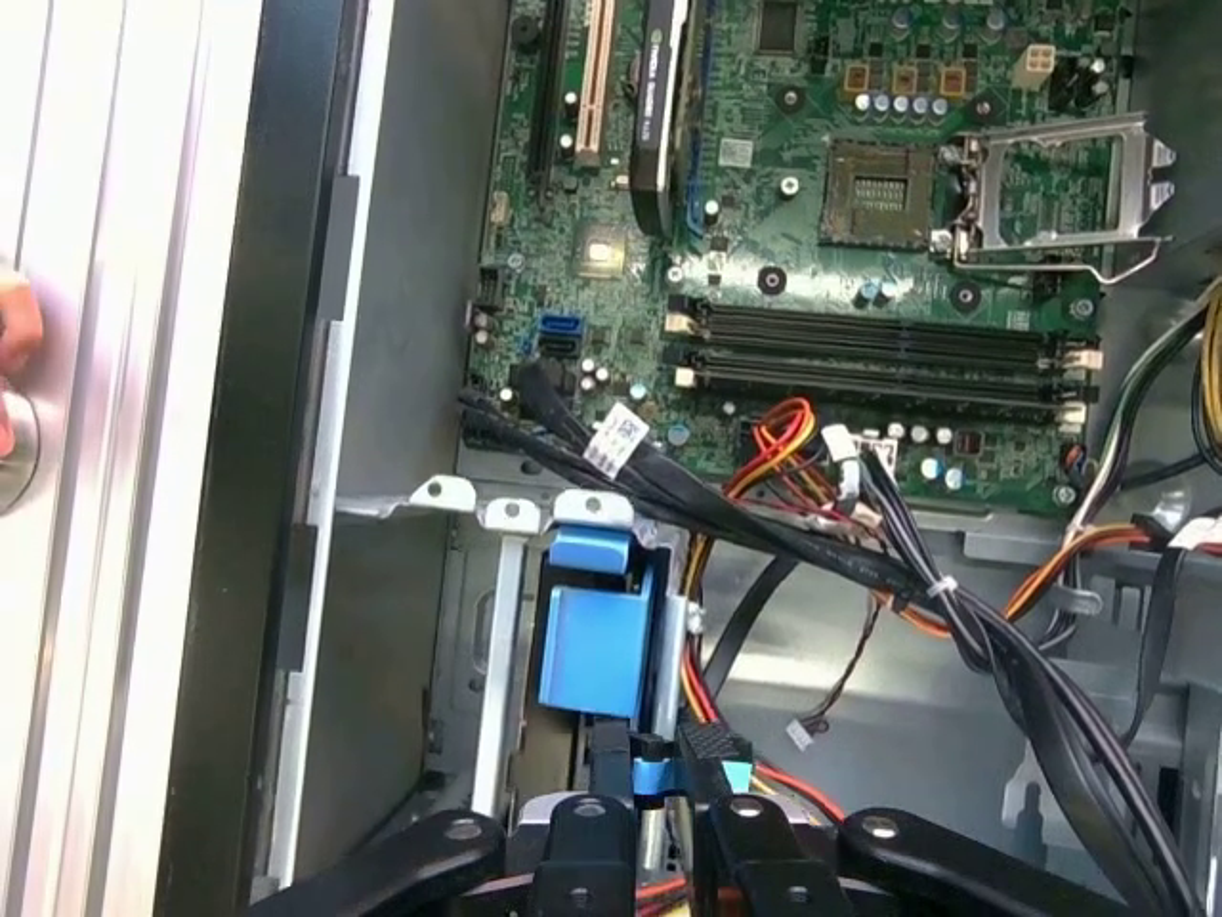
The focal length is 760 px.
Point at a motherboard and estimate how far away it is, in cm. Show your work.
Location: (757, 205)
Edge pixels: (490, 192), (1112, 264)
Size in the image = √((1112 − 490)² + (264 − 192)²) = 626 px
True size ≈ 23.9 cm
Depth = focal length × true size / size in the image = 760 × 23.9 / 626 = 29.0 cm
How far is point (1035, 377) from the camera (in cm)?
27.9
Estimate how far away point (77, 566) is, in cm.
35.4
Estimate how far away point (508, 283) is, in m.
0.313
